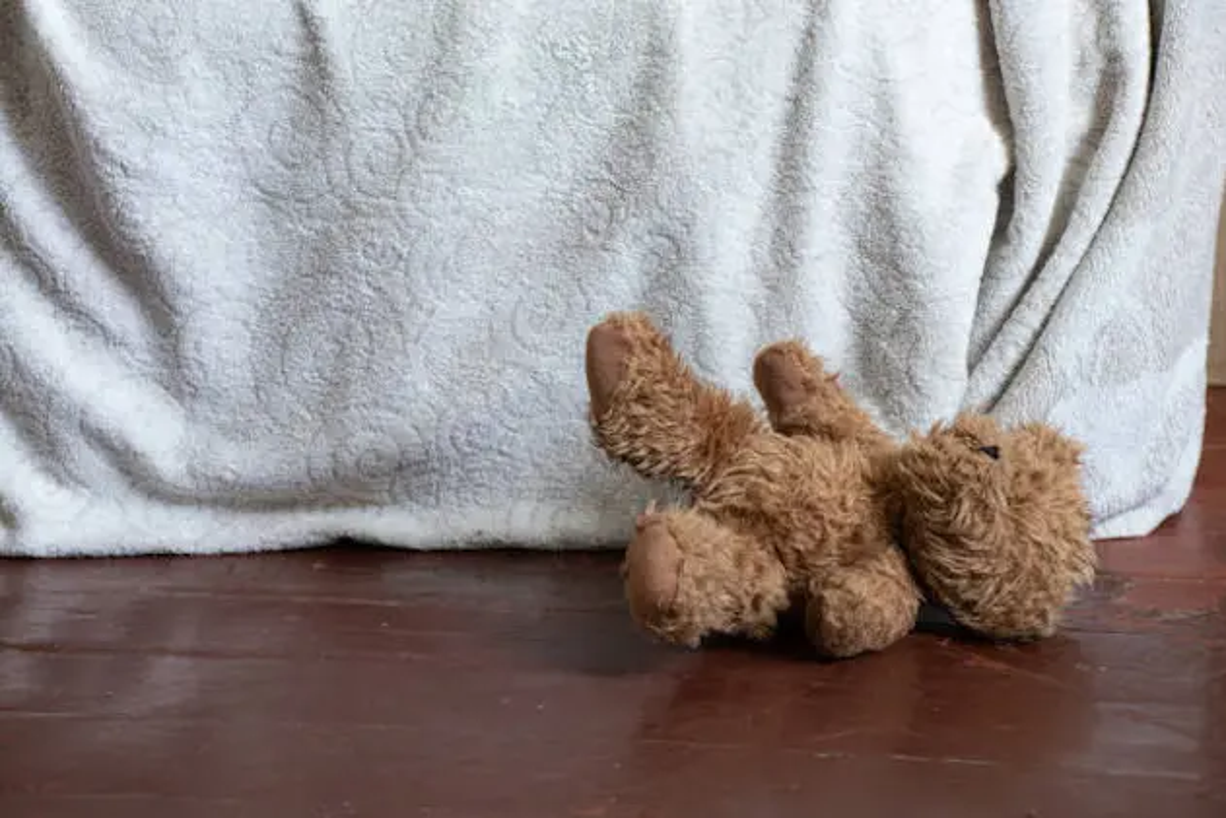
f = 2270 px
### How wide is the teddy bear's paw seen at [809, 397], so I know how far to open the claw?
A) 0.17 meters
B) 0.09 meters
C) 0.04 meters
C

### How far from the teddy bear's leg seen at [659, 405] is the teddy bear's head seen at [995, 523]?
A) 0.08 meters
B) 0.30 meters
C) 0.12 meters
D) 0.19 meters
D

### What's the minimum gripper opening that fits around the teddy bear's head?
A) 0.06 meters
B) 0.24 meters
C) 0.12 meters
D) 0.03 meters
C

